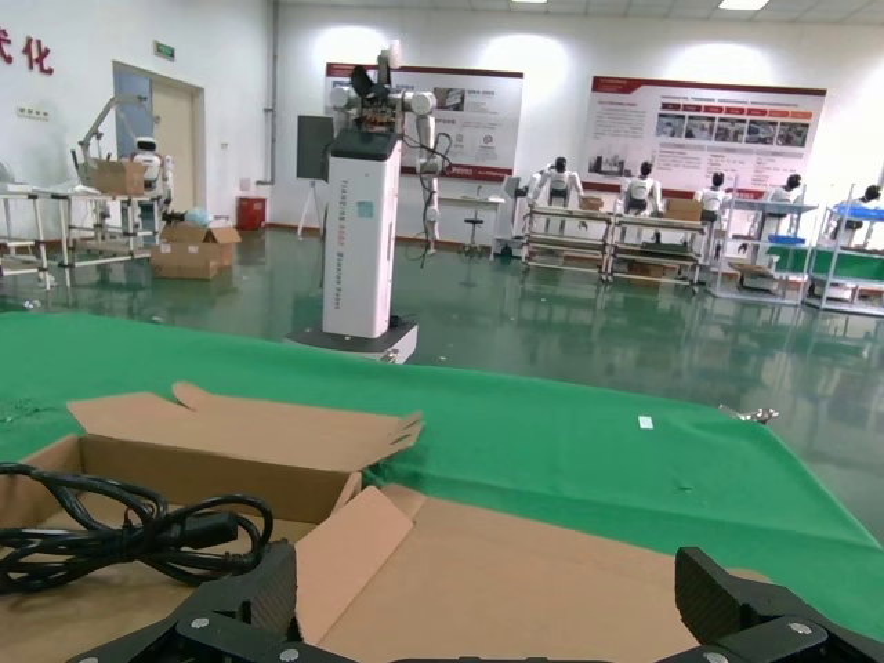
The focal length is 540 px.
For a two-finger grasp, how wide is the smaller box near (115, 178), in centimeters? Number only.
29
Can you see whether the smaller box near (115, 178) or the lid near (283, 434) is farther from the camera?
smaller box
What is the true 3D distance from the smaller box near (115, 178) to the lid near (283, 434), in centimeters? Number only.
514
